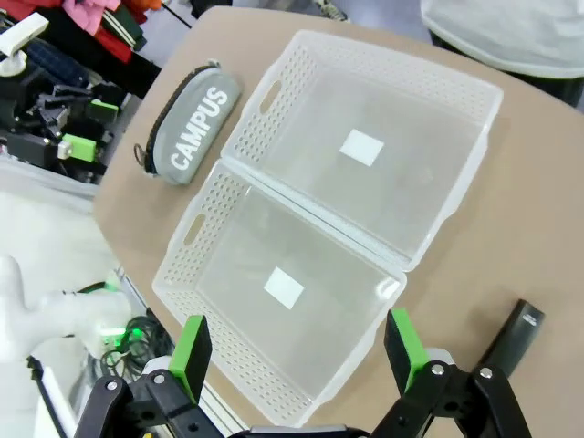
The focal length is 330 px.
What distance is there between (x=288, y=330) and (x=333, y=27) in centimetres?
47.0

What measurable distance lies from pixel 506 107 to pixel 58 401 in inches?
52.12

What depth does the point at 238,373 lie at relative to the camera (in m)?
0.37

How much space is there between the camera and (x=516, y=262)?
29.7cm

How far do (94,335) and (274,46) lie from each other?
0.75m

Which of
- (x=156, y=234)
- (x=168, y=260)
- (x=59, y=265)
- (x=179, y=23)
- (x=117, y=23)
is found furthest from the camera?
(x=179, y=23)

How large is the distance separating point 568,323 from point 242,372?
0.38 metres

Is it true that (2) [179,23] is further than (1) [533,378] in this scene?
Yes

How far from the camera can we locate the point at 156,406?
0.289ft

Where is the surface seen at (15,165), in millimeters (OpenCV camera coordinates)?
(-1548, -335, 1351)

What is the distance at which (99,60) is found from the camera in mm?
1303

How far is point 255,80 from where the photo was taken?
1.742 feet

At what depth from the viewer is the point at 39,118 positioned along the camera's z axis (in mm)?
280

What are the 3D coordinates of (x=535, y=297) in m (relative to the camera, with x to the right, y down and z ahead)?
(0.255, 0.076, 0.279)

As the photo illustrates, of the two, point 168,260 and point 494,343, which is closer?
point 494,343

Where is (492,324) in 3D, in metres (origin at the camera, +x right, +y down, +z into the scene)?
(0.211, 0.105, 0.298)

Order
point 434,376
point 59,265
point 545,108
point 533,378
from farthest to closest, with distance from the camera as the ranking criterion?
1. point 59,265
2. point 545,108
3. point 533,378
4. point 434,376

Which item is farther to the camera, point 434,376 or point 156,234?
point 156,234

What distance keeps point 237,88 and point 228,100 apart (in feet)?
0.09

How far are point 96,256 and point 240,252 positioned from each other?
5.532 feet

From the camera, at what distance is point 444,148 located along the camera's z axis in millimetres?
358

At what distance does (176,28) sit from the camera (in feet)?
7.70

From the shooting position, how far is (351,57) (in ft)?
1.30
